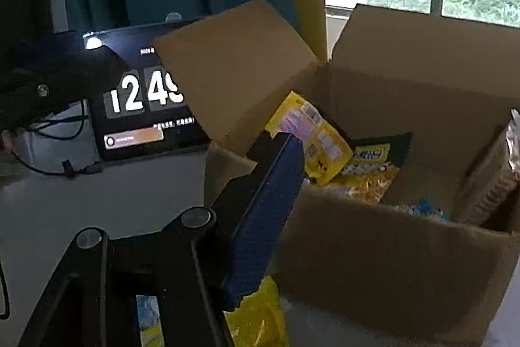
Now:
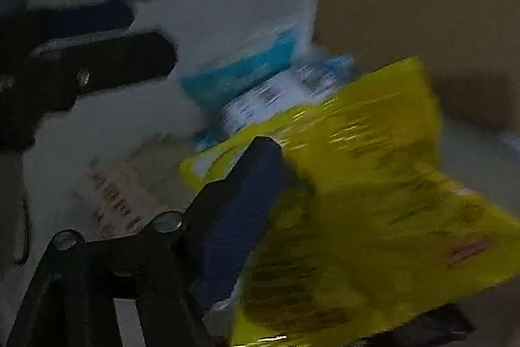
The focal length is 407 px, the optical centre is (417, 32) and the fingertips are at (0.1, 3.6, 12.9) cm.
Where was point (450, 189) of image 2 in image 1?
out of view
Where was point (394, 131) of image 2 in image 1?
[253, 335]
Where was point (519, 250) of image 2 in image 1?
out of view
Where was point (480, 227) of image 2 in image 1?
out of view
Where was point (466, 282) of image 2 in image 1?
out of view
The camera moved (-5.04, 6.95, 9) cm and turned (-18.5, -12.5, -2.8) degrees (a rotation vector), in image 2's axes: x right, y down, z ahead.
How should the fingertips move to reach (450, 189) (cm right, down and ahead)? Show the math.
In image 1: out of view, so can't triangulate
Estimated depth ≈ 13.8 cm
Right of the camera ≈ 1.2 cm
Down from the camera ≈ 5.7 cm
Offset = (right, down, depth) − fingertips = (1.2, 5.7, 13.8) − (0.1, 3.6, 12.9) = (1.1, 2.1, 0.9) cm
Is that point where the fingertips would close? no
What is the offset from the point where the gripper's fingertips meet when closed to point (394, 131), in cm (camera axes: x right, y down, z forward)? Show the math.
In image 1: (253, 335)
Lens distortion: too large to triangulate
Estimated depth ≈ 15.8 cm
Right of the camera = (x − centre x) × depth / focal length = (394 − 417) × 15.8 / 407 = -0.9 cm
Down from the camera = (y − centre y) × depth / focal length = (131 − 32) × 15.8 / 407 = 3.8 cm
Offset = (right, down, depth) − fingertips = (-0.9, 3.8, 15.8) − (0.1, 3.6, 12.9) = (-1.0, 0.2, 2.9) cm
Is that point where the fingertips would close? no
